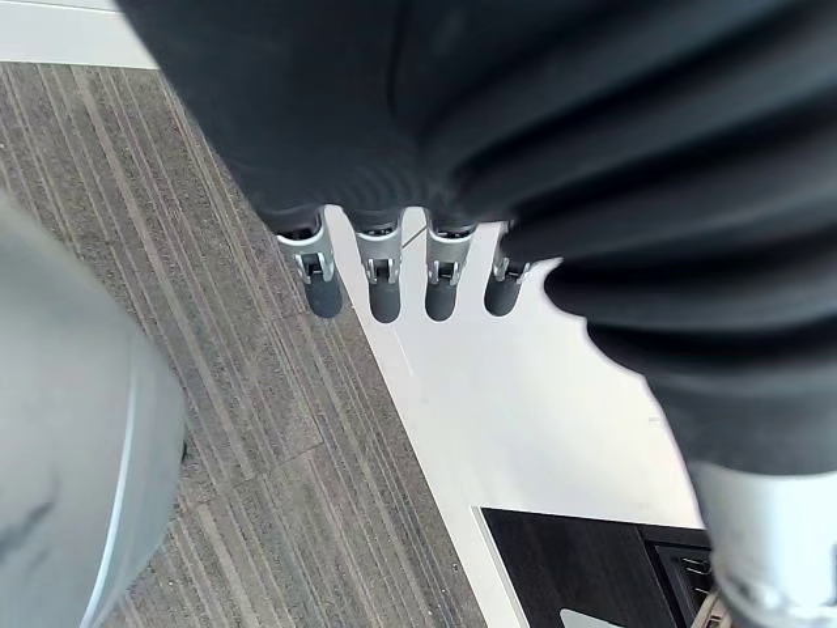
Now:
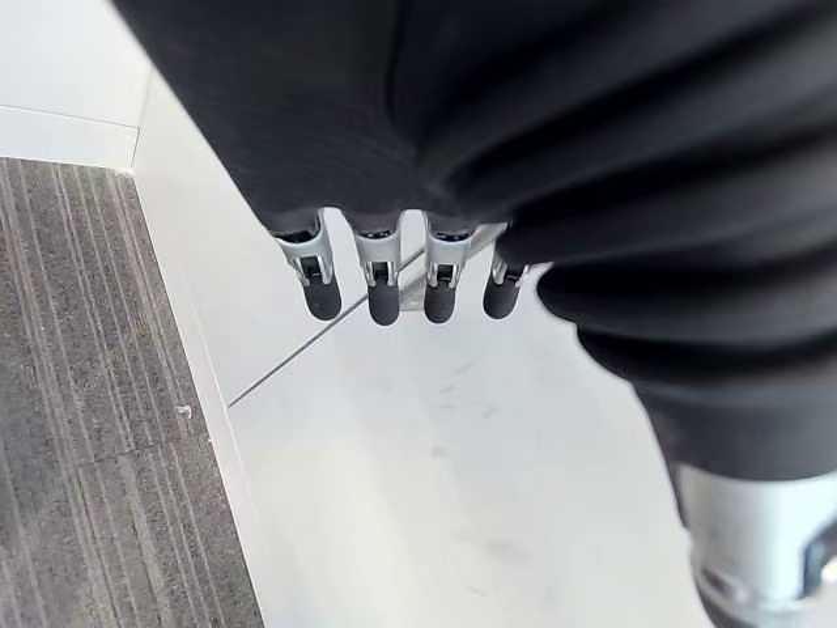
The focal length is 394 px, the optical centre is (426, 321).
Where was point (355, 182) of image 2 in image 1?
on the gripper
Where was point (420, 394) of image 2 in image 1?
hidden
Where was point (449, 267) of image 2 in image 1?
on the gripper
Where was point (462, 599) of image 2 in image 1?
hidden
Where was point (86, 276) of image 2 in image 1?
hidden
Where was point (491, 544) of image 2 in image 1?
hidden
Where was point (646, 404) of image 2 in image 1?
on the gripper
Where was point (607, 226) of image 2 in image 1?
on the gripper
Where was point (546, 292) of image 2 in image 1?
on the gripper
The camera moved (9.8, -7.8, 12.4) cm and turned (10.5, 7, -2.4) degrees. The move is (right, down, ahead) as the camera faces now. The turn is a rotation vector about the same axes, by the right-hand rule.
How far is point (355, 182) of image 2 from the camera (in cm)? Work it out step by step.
Match in image 1: it moves with the camera, so can't triangulate
Estimated depth: about 7.7 cm
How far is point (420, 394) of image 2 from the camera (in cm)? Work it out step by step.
Match in image 1: hidden, so can't triangulate
Estimated depth: about 23.7 cm
